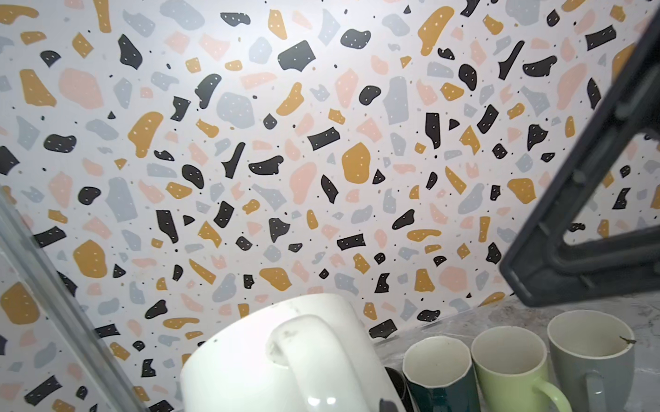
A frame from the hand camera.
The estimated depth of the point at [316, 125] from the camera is 22.3 inches.
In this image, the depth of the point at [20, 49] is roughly 21.2 inches.
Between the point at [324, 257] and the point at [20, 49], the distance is 21.5 inches.
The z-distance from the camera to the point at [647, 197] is 22.9 inches.
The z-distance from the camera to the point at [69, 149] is 22.2 inches.
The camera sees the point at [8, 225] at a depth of 21.9 inches.
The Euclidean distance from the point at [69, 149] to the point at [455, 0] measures 26.3 inches.
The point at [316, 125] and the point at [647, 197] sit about 26.4 inches from each other.
